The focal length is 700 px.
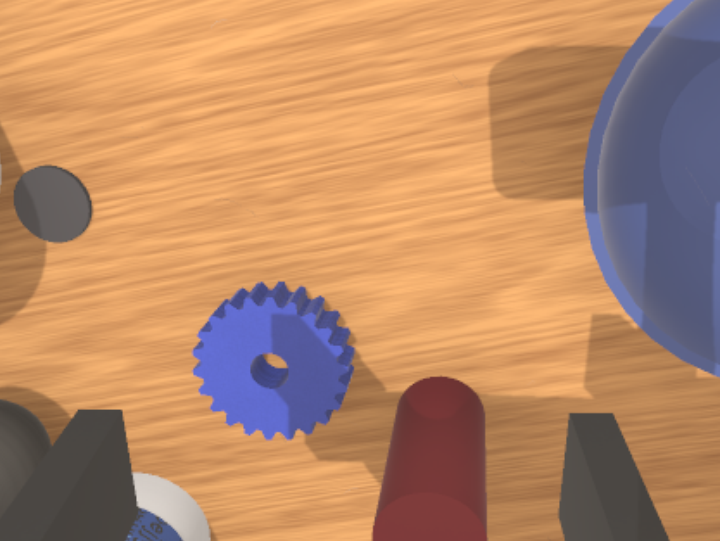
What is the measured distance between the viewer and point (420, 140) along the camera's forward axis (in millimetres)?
191

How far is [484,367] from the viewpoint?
0.213 meters

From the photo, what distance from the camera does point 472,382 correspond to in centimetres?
21.5

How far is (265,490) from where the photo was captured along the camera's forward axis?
0.792 feet

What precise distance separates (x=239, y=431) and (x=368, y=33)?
0.133 metres

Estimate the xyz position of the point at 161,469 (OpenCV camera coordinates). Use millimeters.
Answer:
(-66, 66, 245)

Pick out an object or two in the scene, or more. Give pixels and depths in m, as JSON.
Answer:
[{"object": "cylinder", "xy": [434, 486], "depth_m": 0.169}, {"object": "coin", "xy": [52, 203], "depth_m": 0.214}, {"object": "gear", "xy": [263, 382], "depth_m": 0.215}]

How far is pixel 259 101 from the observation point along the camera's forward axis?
0.194 m

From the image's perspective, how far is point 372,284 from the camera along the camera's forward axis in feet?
0.685

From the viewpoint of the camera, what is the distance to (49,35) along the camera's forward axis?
19.7cm

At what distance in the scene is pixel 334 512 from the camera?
0.789ft

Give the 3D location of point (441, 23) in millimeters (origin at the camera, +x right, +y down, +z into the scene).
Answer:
(21, -65, 179)
